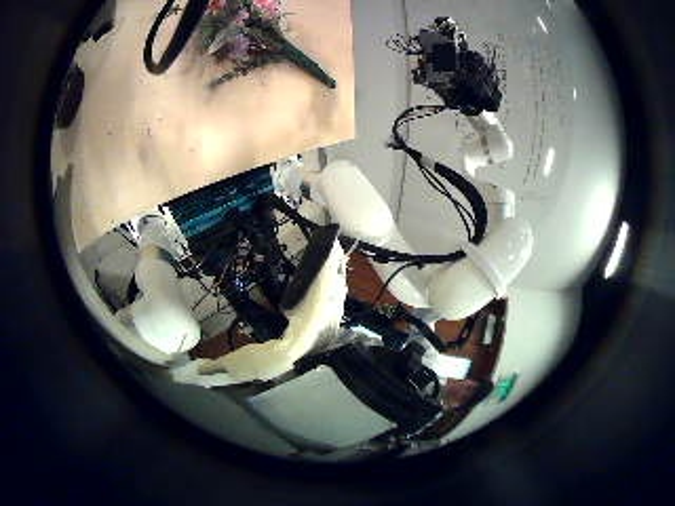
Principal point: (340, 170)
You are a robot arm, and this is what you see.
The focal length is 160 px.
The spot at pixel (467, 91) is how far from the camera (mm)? 254
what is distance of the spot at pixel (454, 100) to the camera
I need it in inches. 11.7
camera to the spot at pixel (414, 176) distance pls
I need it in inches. 43.5
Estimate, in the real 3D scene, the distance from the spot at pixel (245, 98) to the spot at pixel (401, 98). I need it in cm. 96.8
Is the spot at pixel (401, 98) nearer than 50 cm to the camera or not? Nope
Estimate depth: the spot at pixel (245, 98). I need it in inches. 13.7
